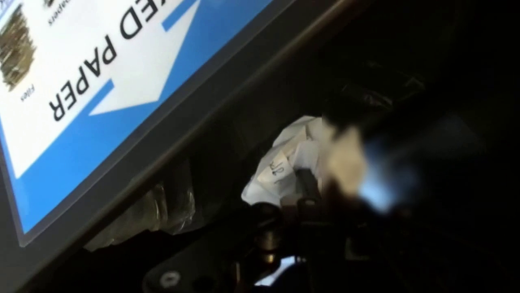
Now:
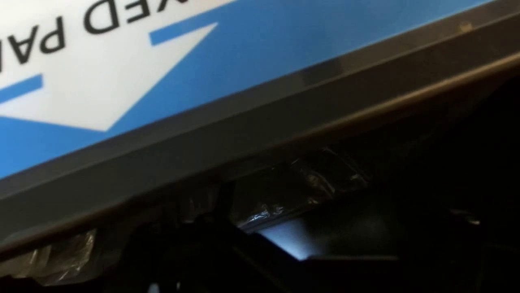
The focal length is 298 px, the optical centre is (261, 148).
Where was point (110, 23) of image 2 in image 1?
[136, 26]
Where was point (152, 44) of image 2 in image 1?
[166, 30]
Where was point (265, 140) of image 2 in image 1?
[256, 68]
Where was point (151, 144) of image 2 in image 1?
[186, 98]
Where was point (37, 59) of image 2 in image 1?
[104, 70]
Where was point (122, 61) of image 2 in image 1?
[152, 49]
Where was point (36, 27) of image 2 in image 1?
[96, 48]
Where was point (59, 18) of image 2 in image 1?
[106, 36]
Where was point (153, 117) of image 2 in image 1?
[182, 80]
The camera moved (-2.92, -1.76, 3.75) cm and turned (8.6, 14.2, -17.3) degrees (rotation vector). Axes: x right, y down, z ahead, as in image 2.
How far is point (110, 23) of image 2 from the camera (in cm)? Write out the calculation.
Same point in image 1: (136, 26)
Lens distortion: small
With the camera's turn undone = (136, 26) rotated by (-8.6, -14.2, 17.3) degrees = (91, 19)
Shift in x = 91 − 110 = -19 px
Pixels from centre = 91 − 261 = -170 px
Depth = (focal length × move right − pixels from centre × move ahead) ÷ shift = (298 × (-2.92) − (-170) × 3.75) ÷ (-19) = (-870.16 − (-637.5)) ÷ (-19) = -232.66 ÷ (-19) = 12.2 cm
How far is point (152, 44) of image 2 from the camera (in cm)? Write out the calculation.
Same point in image 1: (166, 30)
Lens distortion: small
With the camera's turn undone = (166, 30) rotated by (-8.6, -14.2, 17.3) degrees = (122, 35)
Shift in x = 122 − 152 = -30 px
Pixels from centre = 122 − 261 = -139 px
Depth = (focal length × move right − pixels from centre × move ahead) ÷ shift = (298 × (-2.92) − (-139) × 3.75) ÷ (-30) = (-870.16 − (-521.25)) ÷ (-30) = -348.91 ÷ (-30) = 11.6 cm
